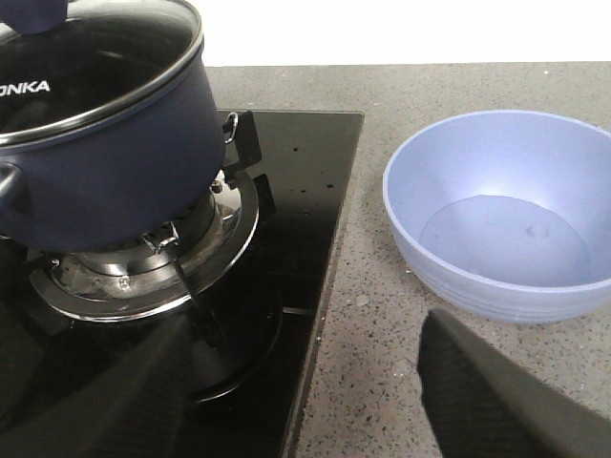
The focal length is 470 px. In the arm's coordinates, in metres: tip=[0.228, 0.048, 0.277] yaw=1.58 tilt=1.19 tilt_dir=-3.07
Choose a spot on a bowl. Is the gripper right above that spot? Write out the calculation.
Bowl: pixel (497, 196)
Going straight down, the gripper lands: below the image
Offset right in the image ≈ 0.117 m
Offset up in the image ≈ 0.188 m
Image right, in the arm's axes = (cos(yaw), sin(yaw)) = (cos(1.58), sin(1.58)) = (-0.009, 1.000)
Image up, in the arm's axes = (-sin(yaw), cos(yaw)) = (-1.000, -0.009)
Move = offset right × image right + offset up × image up = 0.117 × (-0.009, 1.000) + 0.188 × (-1.000, -0.009) = (-0.189, 0.115) m
Goal = tip + move = (0.228, 0.048) + (-0.189, 0.115) = (0.039, 0.163) m
Distance to move = √((-0.189)² + 0.115²) = 0.221 m
Lined up (within 0.02 m)? 0.221 ≥ 0.02, so no
